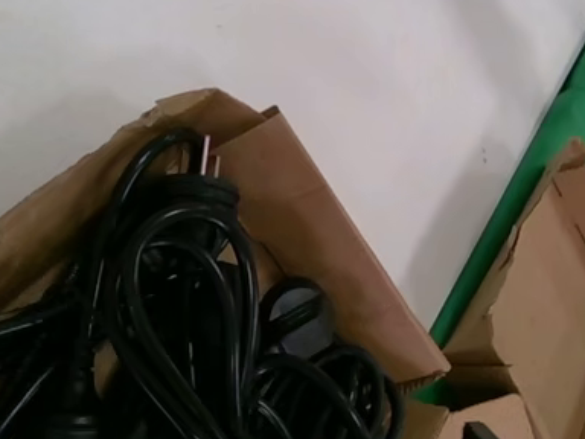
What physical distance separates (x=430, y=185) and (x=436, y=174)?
13 millimetres

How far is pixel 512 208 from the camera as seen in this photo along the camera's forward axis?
504 millimetres

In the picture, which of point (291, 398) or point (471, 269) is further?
point (471, 269)

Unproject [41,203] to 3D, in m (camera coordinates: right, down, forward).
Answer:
(-0.092, -0.006, 0.217)

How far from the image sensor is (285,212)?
12.06 inches

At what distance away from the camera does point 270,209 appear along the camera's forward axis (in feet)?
1.013

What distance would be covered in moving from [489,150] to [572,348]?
0.187 meters

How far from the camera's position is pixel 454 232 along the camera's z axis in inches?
18.02

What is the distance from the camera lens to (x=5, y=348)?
22.1 cm

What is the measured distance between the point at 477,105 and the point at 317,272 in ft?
0.900

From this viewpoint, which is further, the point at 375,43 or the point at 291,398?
the point at 375,43

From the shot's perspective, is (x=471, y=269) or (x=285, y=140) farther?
(x=471, y=269)

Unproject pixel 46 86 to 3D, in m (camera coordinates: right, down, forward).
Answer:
(-0.111, -0.060, 0.267)

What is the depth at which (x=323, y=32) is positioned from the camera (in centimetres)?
40.0

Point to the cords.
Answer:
[180, 348]

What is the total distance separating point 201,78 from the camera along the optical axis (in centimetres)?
32.6

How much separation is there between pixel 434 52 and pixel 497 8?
0.137 metres

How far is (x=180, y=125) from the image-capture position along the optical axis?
0.901 ft
